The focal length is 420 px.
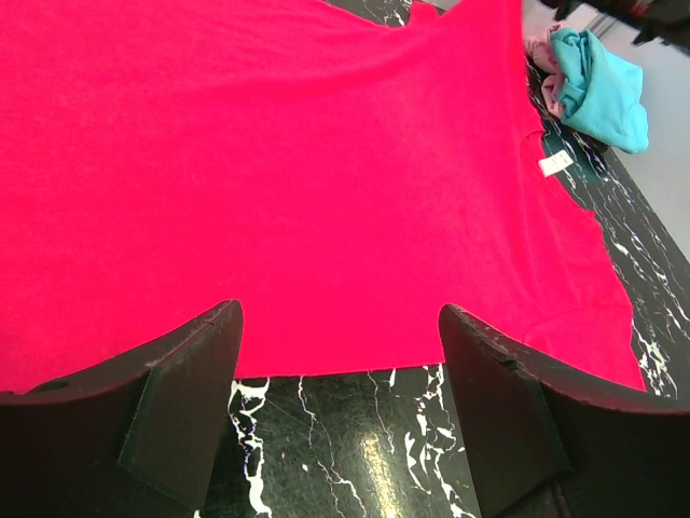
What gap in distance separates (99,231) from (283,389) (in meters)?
0.149

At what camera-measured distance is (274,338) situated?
275mm

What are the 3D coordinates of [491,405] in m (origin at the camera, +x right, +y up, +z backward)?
(0.035, -0.034, -0.101)

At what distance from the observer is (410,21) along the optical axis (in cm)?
61.3

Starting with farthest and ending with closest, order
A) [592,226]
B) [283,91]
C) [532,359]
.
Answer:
[592,226]
[283,91]
[532,359]

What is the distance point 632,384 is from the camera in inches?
16.65

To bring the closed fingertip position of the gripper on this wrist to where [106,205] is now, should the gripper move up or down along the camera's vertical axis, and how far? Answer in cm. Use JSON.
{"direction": "up", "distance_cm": 5.6}

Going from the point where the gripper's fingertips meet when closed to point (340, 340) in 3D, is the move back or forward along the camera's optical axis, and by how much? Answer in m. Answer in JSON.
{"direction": "forward", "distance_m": 0.148}

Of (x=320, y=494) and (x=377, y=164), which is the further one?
(x=377, y=164)

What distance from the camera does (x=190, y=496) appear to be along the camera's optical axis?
10.2 cm

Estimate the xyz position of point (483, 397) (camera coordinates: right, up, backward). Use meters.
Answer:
(0.035, -0.034, -0.107)

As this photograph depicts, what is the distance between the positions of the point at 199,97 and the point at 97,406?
33.4cm

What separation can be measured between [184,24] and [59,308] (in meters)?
0.288

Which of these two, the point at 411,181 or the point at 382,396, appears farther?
the point at 411,181

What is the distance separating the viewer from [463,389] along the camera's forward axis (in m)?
0.125

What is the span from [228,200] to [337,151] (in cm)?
12.8

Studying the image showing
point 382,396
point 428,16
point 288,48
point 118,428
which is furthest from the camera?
point 428,16

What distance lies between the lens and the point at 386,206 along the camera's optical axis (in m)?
0.386

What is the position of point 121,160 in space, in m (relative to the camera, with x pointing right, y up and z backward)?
(-0.154, 0.070, -0.285)

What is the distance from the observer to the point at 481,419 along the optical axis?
10.8 cm

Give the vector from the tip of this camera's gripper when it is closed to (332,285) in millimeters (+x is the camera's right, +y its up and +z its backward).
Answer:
(-9, 2, -167)

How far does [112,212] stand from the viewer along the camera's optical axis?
0.265m

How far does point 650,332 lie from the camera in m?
0.498

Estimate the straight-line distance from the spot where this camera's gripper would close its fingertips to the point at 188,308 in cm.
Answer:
14.6

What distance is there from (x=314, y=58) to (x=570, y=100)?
0.457m

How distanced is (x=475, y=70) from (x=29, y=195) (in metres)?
0.581

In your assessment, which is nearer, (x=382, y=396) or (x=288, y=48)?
(x=382, y=396)
